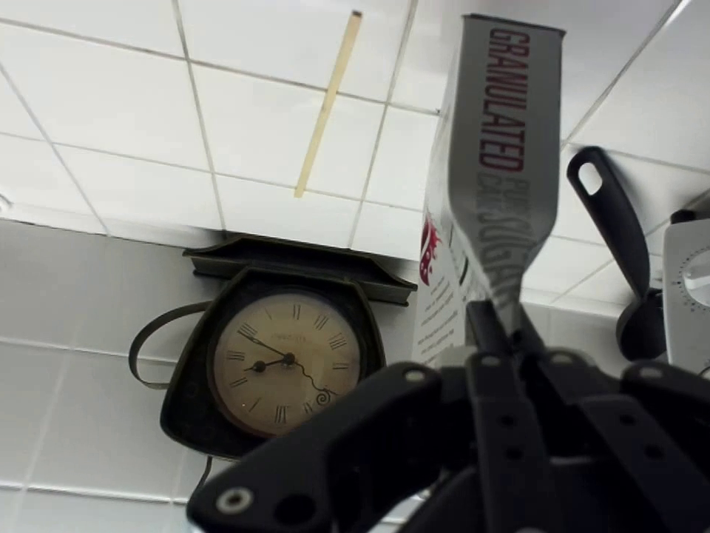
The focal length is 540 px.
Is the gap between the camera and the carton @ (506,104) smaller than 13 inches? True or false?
True

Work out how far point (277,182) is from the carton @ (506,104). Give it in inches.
Just about 9.7 inches.

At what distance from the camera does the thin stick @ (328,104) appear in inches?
I'd say 12.4 inches.

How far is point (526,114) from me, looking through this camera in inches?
Close to 7.2 inches.

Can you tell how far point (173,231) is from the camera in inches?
Around 20.2 inches.

